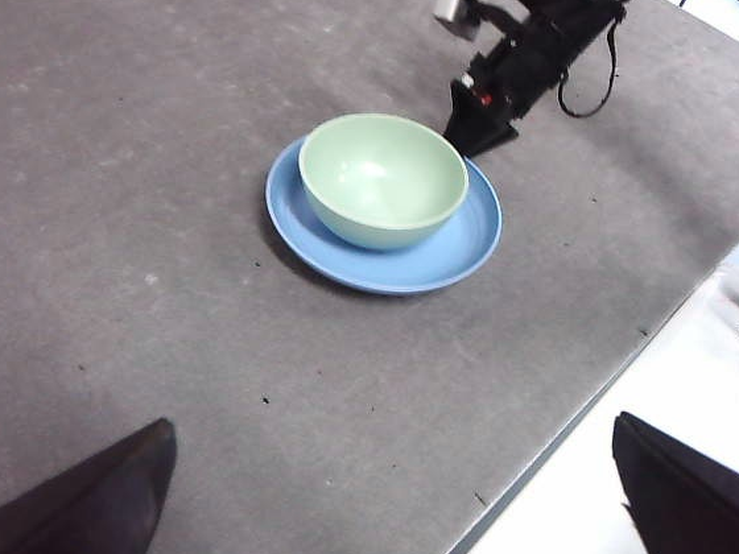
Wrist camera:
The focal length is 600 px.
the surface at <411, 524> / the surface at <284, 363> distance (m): 0.141
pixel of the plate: <473, 235>
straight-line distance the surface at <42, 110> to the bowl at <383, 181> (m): 0.316
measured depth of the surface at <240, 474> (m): 0.381
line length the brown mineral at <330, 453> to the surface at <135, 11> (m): not in the image
